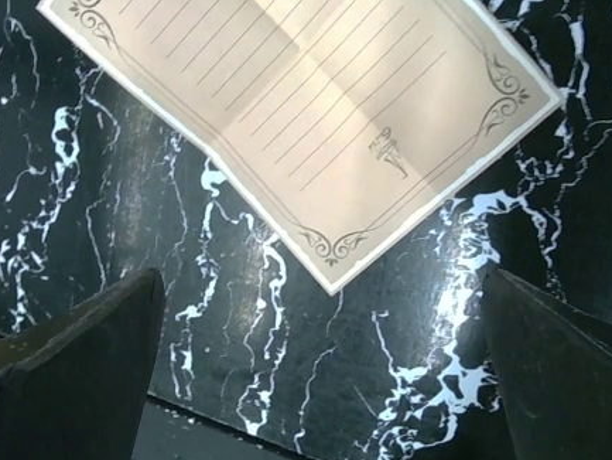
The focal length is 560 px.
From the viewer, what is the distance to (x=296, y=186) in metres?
0.360

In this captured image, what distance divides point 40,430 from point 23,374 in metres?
0.011

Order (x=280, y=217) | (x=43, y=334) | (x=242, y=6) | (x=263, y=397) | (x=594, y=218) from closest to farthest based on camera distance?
(x=43, y=334) → (x=594, y=218) → (x=242, y=6) → (x=280, y=217) → (x=263, y=397)

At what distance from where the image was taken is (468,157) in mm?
319

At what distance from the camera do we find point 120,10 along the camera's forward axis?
0.327 metres

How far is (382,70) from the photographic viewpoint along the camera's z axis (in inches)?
12.85

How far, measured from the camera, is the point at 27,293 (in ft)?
1.516

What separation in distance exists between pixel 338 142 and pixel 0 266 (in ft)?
1.021

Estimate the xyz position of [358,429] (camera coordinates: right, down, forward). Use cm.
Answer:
(3.6, 13.6, 38.2)

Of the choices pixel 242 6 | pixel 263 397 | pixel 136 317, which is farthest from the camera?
pixel 263 397

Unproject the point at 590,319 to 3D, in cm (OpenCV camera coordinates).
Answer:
(5.5, 1.7, 10.4)

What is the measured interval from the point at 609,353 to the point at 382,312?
10.80 inches

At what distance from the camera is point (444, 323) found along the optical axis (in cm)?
34.6

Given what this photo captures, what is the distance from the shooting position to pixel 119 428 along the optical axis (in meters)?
0.121

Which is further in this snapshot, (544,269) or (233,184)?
(233,184)

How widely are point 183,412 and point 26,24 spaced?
12.34 inches

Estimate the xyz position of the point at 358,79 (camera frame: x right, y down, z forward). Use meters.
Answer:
(0.032, -0.091, 0.332)

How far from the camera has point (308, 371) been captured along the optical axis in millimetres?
386

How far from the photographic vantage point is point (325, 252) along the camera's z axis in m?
0.363

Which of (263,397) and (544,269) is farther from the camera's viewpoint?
(263,397)

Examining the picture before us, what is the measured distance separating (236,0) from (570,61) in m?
0.198

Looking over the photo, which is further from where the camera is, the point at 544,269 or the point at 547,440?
the point at 544,269

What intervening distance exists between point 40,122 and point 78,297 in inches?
5.46
